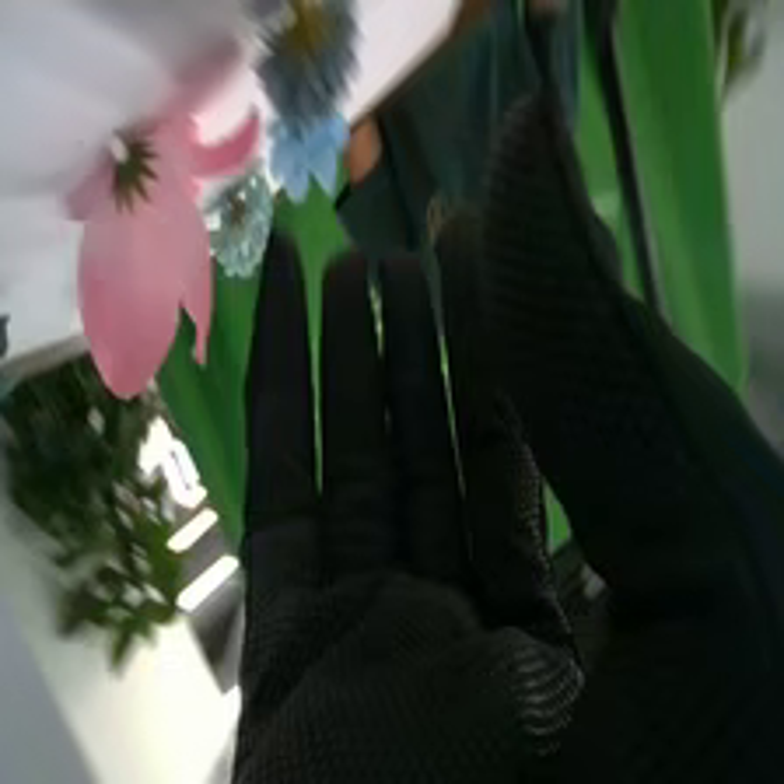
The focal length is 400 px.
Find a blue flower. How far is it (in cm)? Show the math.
Pixel: (299, 152)
Edge pixels: (271, 159), (337, 159)
Span in the image = 337 - 271 = 66 px
Physical span ≈ 3.8 cm
Distance from the camera = focal length * physical span / span in the image = 400 * 3.8 / 66 = 23.0 cm
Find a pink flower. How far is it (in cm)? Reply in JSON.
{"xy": [145, 246], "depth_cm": 13.5}
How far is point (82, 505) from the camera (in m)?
2.444
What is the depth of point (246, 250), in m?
0.254
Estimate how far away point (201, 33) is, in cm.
12.0
